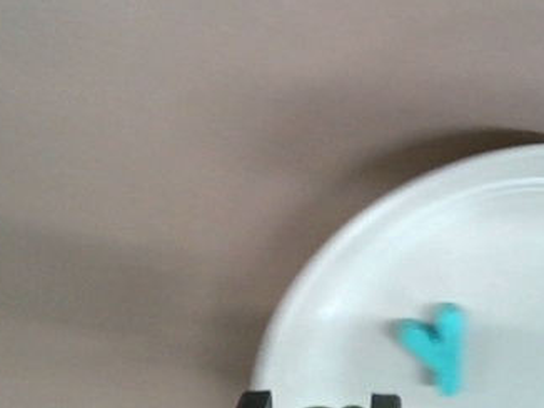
Operator: What's the range from the camera to pixel x=401, y=240? Tell me briefly.
Robot: Estimated at 21.6 cm.
Operator: What's the straight distance from pixel x=508, y=208 over to pixel x=366, y=292? Tell me briefly.
Robot: ~5.7 cm
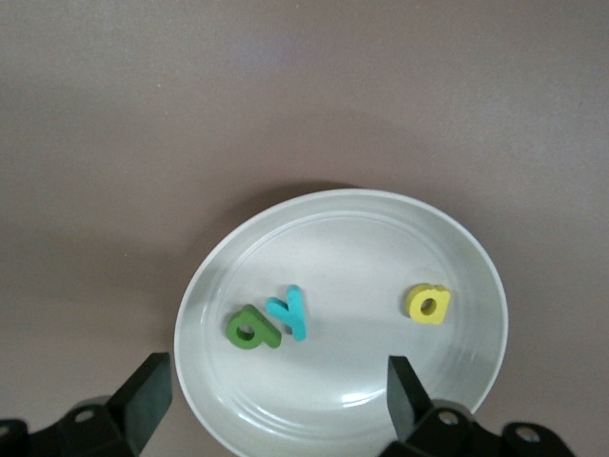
Operator: What's the range from the camera to pixel x=496, y=288? Tell me briefly.
Robot: Estimated at 21.3 cm.
Operator: What's the straight distance from the beige plate at pixel x=475, y=276 over to pixel x=42, y=400? Tell me briefly.
Robot: ~28.8 cm
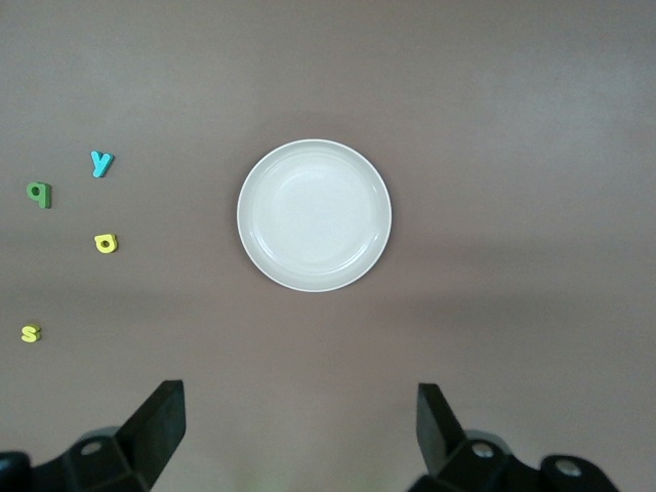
Operator: What's the range from the camera to pixel x=231, y=175? Tell me briefly.
Robot: Estimated at 52.0 cm.
Operator: What's the straight distance from the beige plate at pixel x=313, y=215 over to the yellow letter at pixel x=106, y=243? Tell me briefly.
Robot: ~28.7 cm
